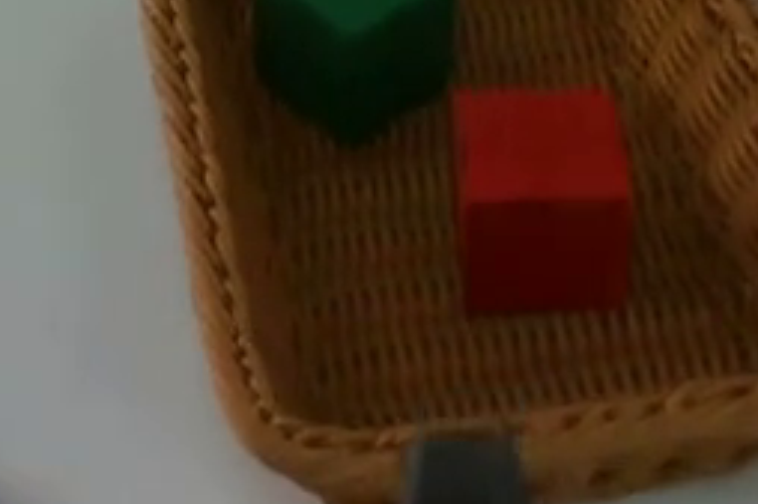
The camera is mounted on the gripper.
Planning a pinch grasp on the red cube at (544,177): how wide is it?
about 4.8 centimetres

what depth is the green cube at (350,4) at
about 58.7 centimetres

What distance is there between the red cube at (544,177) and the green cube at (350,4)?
about 9.7 centimetres

